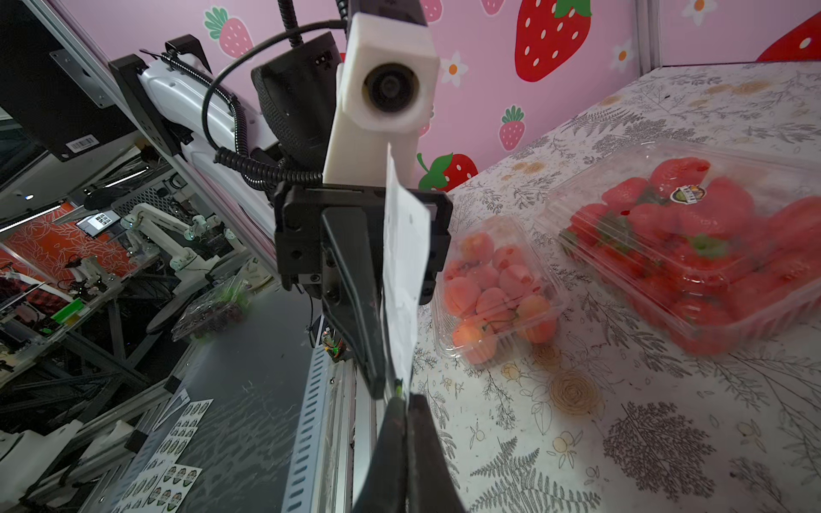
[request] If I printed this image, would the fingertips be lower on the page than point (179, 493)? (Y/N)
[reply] N.
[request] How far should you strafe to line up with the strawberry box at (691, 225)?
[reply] Right 24 cm.
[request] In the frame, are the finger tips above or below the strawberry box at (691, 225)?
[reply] Below.
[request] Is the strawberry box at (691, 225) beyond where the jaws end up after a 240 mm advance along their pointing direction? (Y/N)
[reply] N.
